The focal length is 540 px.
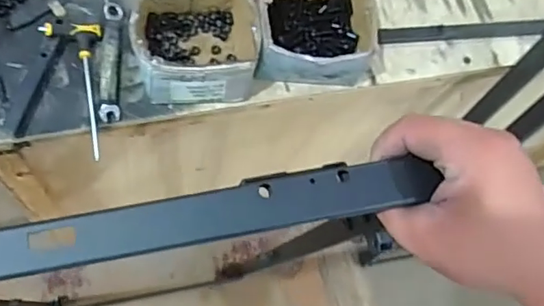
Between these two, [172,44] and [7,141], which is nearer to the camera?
[7,141]

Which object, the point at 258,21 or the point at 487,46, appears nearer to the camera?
the point at 258,21

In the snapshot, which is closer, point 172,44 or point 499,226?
point 499,226

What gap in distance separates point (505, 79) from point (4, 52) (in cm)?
74.0

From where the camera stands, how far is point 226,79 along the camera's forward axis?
683mm

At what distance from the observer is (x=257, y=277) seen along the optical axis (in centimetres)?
138.0

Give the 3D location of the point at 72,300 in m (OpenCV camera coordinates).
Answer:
(-0.499, 0.370, 1.281)

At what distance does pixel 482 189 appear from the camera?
33.6 cm

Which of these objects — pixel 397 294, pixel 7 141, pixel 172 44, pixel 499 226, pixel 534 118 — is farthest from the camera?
pixel 397 294

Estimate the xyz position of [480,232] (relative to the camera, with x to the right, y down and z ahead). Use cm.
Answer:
(11.6, 4.5, 33.6)

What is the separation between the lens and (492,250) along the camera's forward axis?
0.337m

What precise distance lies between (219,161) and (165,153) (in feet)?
0.413

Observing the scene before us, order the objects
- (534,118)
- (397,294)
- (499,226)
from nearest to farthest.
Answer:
(499,226), (534,118), (397,294)

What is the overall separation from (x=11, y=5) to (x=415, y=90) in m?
0.640

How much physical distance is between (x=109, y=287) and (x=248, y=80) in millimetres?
895

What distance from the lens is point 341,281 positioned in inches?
58.09

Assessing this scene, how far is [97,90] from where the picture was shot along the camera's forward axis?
0.692 metres

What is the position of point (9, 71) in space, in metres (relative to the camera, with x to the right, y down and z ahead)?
(-0.355, -0.111, 0.677)

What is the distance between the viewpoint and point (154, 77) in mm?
655

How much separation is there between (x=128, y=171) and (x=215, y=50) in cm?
28.7

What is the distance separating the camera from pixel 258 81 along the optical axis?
75.9 centimetres

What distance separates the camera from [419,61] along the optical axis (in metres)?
0.830

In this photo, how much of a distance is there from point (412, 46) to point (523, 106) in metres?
0.178
